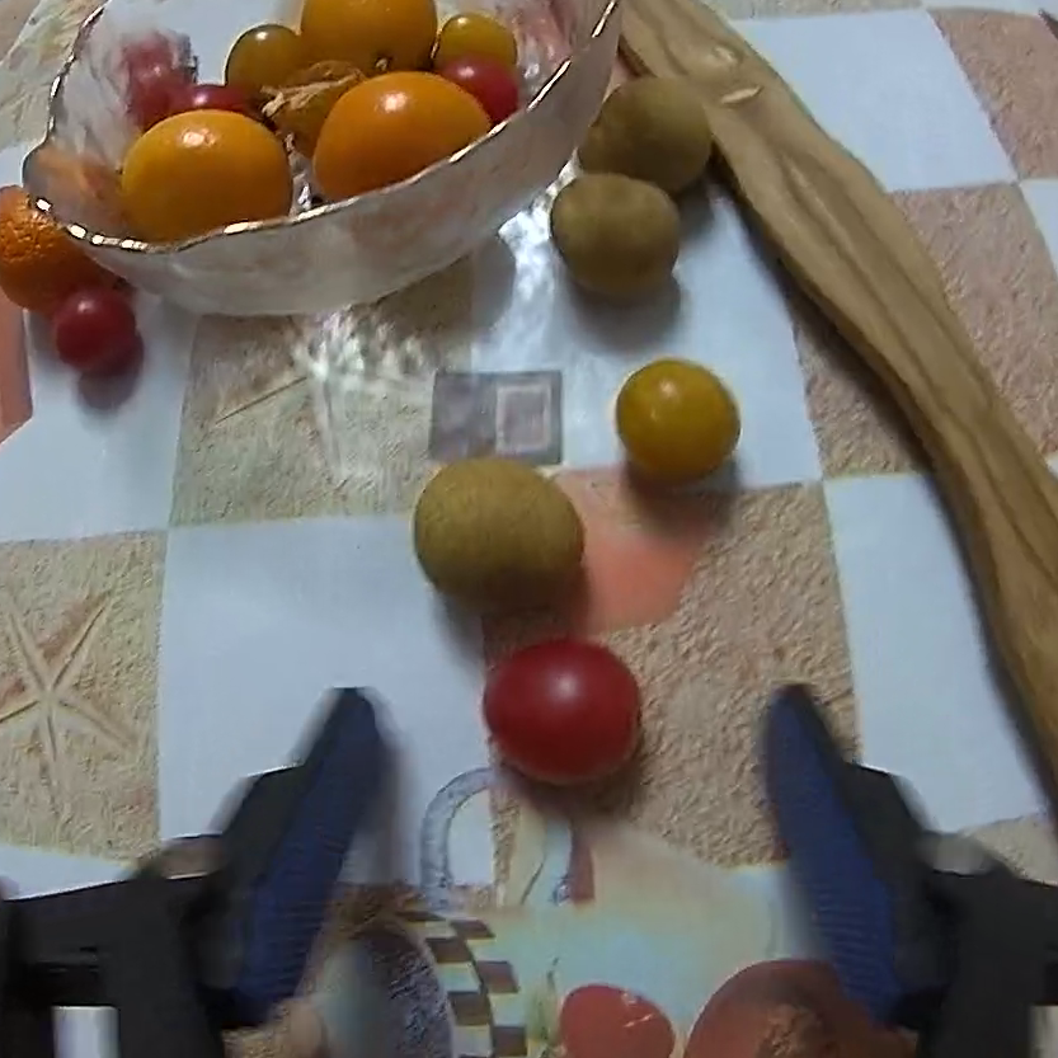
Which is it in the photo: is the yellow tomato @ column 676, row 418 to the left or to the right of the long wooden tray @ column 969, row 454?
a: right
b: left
b
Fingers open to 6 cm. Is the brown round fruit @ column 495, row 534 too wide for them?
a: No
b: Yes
a
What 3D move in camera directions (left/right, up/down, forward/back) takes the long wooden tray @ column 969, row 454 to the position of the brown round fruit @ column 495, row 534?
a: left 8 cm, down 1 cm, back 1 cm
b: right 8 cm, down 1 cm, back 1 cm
a
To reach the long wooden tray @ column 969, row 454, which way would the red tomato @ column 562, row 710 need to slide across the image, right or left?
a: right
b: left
a
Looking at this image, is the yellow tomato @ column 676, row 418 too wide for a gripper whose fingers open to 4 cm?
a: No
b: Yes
a
